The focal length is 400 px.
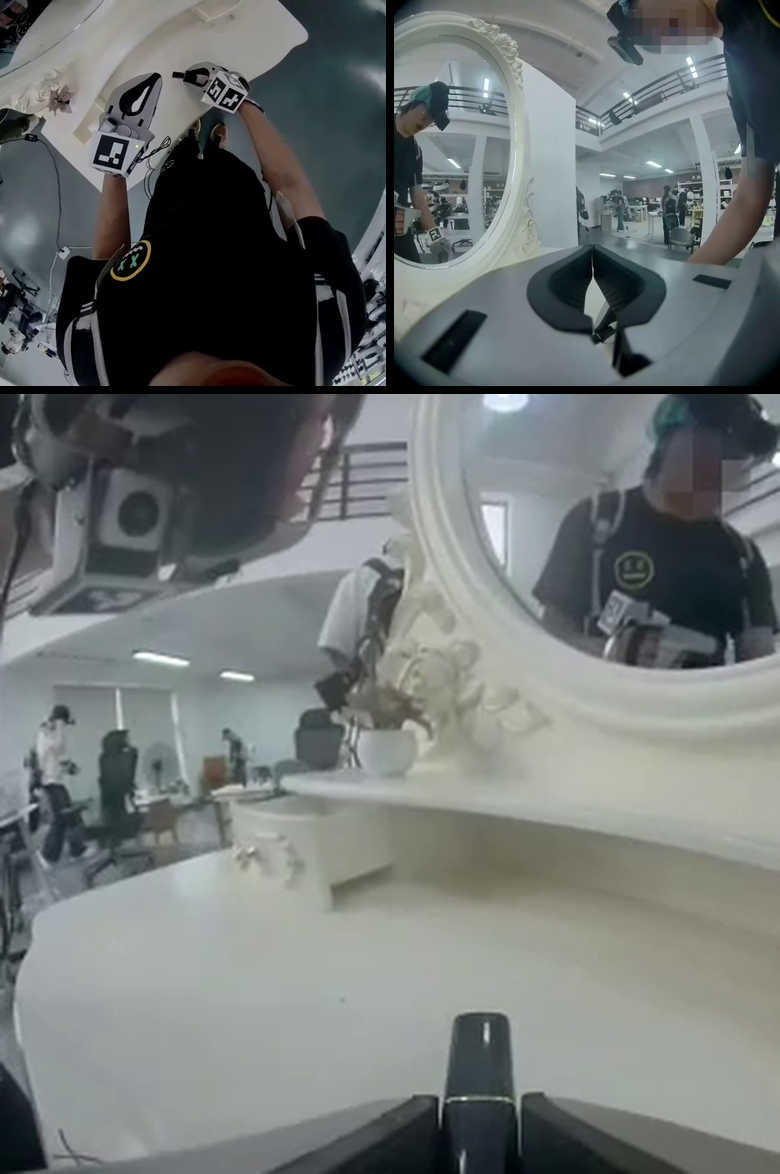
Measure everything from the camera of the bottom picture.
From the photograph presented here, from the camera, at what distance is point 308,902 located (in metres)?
0.33

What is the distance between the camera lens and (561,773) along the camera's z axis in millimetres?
331

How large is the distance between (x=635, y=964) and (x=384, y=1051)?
157 mm

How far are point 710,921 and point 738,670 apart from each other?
7.49 inches

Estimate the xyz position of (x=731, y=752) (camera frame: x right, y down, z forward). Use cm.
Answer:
(22.3, -3.5, 21.3)

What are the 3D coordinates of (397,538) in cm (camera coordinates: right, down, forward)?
(-0.2, -28.9, 46.8)

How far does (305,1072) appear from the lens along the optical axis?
149mm

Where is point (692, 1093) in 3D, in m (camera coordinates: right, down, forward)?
(0.115, 0.118, 0.096)

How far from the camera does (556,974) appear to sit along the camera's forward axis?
19.6 centimetres

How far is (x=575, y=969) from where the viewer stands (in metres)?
0.20

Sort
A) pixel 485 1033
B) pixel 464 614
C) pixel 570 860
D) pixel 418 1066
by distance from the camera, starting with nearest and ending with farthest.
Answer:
pixel 485 1033, pixel 418 1066, pixel 570 860, pixel 464 614

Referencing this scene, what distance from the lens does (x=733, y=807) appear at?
0.21 meters

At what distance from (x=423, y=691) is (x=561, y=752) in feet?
0.56

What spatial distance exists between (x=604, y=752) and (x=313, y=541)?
3718mm

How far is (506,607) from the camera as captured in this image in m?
0.39

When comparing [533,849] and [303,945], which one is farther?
[533,849]

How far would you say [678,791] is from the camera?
0.798ft

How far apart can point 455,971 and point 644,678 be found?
259 mm

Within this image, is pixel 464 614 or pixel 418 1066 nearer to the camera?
pixel 418 1066

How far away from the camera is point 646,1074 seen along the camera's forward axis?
0.11 meters

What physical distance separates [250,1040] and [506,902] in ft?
0.69

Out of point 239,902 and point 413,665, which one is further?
point 413,665

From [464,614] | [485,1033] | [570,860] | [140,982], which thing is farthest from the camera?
[464,614]
